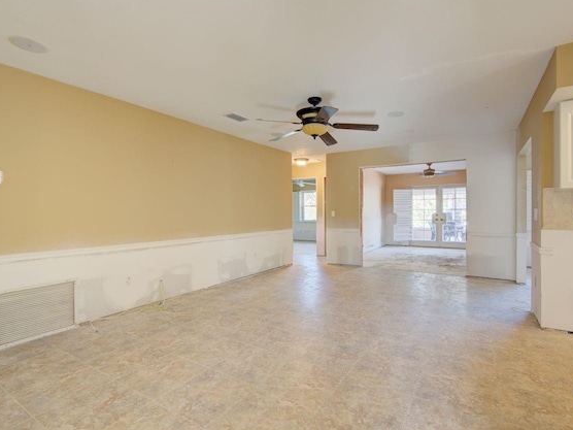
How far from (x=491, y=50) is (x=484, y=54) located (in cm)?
7

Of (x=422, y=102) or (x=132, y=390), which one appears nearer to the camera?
(x=132, y=390)

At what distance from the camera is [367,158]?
6614mm

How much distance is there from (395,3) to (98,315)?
419 centimetres

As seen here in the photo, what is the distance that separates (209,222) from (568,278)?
4.62m

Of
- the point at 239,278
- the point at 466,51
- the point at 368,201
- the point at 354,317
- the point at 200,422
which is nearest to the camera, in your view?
the point at 200,422

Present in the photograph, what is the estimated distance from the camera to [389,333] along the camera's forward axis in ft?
10.1

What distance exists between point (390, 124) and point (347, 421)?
418 cm

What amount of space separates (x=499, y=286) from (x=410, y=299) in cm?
190

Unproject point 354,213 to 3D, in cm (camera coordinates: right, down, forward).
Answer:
(154, -2, 686)

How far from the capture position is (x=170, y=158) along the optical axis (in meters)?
4.38

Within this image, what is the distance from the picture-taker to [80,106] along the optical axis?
11.2ft

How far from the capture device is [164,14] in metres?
2.19

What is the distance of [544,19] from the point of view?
2.19m

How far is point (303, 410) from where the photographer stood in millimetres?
1908

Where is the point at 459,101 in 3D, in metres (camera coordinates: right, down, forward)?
(2.19, -1.44, 3.79)

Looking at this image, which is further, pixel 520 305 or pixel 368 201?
pixel 368 201

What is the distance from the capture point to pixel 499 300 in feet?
13.6

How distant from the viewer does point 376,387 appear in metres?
2.15

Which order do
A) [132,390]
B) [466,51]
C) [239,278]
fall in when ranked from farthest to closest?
[239,278] > [466,51] > [132,390]

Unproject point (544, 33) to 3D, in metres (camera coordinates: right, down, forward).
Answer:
(2.04, -1.43, 2.35)

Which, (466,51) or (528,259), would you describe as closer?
(466,51)

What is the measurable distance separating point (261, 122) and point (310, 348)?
10.8ft
